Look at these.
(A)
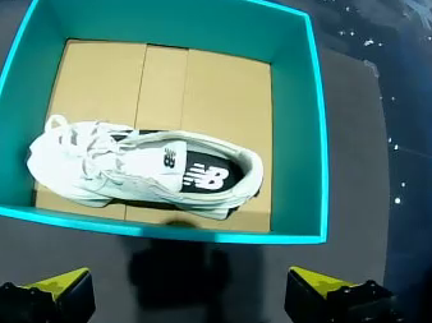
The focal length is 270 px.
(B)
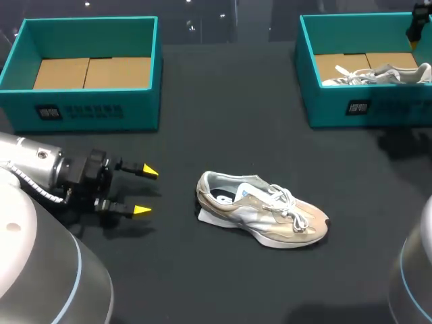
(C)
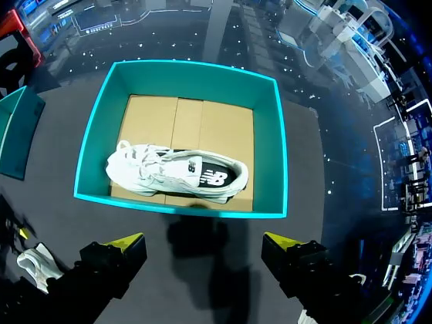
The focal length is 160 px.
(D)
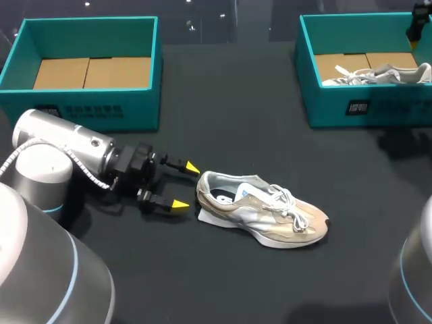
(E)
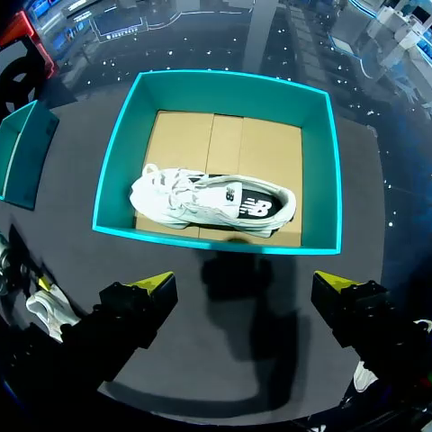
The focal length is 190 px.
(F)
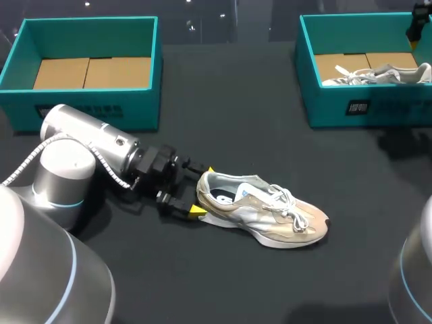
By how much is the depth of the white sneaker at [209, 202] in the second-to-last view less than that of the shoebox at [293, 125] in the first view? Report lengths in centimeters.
6.2 centimeters
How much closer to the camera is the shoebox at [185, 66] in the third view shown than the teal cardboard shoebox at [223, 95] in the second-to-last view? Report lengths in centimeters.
4.9 centimeters
